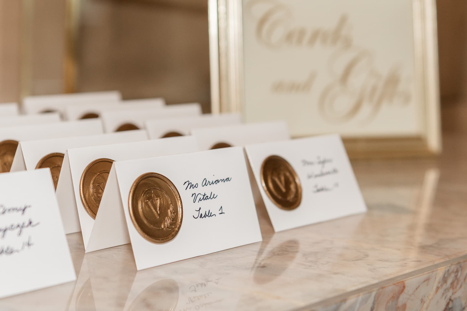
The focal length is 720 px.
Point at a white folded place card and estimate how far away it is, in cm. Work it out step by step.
Location: (187, 205)
Endpoints: (124, 212), (251, 197)
Apparent size = √((251 − 124)² + (212 − 197)²) = 128 px
Real size ≈ 8.3 cm
Distance = focal length × real size / apparent size = 720 × 8.3 / 128 = 46.7 cm
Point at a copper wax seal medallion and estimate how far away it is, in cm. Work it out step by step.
Location: (155, 207)
Endpoints: (147, 172), (164, 242)
Apparent size = √((164 − 147)² + (242 − 172)²) = 72 px
Real size ≈ 4.5 cm
Distance = focal length × real size / apparent size = 720 × 4.5 / 72 = 45.0 cm
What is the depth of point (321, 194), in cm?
55.1
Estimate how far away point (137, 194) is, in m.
0.446
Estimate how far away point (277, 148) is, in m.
0.541
